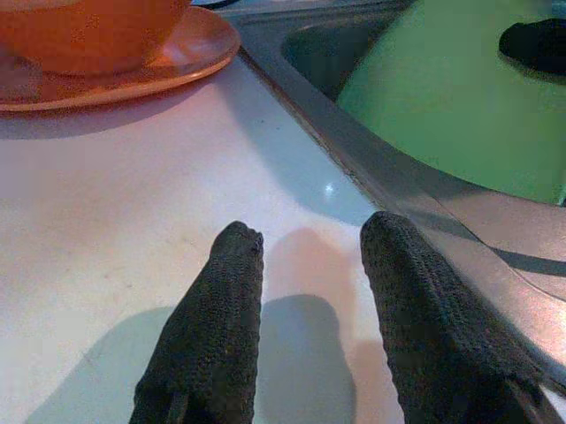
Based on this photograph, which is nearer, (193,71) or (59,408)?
(59,408)

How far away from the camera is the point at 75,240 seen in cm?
13.6

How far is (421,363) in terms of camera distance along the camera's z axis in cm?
6.4

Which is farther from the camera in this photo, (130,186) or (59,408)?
(130,186)

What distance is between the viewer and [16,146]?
0.603 ft

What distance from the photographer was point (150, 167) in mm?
171

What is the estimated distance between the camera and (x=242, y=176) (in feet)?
0.562

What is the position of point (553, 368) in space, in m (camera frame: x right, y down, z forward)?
(0.073, 0.042, 0.097)

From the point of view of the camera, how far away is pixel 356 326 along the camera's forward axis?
113 millimetres

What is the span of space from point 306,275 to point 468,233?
0.067 m

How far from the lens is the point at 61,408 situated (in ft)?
0.310

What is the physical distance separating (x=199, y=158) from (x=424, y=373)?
5.78 inches

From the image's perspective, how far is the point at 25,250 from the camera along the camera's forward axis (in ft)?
0.434

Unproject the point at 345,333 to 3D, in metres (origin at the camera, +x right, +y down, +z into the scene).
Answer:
(0.019, 0.037, 0.111)

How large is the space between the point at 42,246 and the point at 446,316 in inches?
5.48

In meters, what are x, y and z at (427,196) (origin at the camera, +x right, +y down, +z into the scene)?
(0.063, -0.007, 0.158)

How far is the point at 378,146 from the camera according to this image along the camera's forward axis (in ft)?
0.637

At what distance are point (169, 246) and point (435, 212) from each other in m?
0.108

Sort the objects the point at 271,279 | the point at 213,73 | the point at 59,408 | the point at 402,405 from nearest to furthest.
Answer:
the point at 402,405 → the point at 59,408 → the point at 271,279 → the point at 213,73

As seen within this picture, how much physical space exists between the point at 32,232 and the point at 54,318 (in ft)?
0.145

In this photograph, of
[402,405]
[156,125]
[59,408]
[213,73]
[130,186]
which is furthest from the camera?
[213,73]

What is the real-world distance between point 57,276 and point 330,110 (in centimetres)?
17.2
